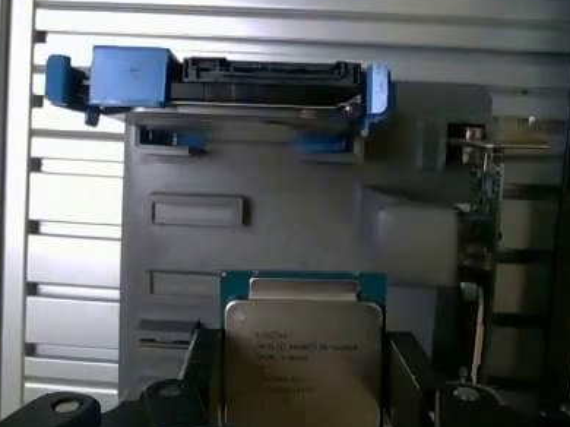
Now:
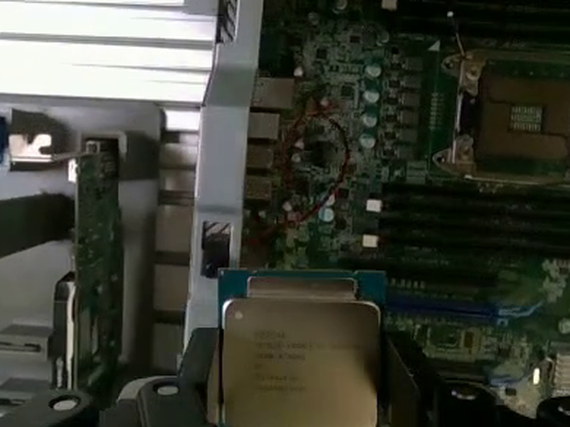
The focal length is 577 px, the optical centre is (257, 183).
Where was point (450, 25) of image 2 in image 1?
out of view
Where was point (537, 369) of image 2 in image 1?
out of view
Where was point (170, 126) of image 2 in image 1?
[495, 112]
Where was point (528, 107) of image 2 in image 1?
out of view
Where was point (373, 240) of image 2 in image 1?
out of view
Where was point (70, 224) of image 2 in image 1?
hidden
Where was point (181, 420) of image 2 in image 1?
on the gripper
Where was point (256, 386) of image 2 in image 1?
moved
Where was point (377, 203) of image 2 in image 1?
out of view
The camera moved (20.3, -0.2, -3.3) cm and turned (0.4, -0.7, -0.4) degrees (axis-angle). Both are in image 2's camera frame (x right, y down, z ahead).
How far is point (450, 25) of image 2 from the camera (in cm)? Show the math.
In image 1: out of view, so can't triangulate
Depth by eye ≈ 34.0 cm
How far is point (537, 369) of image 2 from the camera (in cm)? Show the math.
In image 1: out of view, so can't triangulate
Depth by eye ≈ 34.5 cm
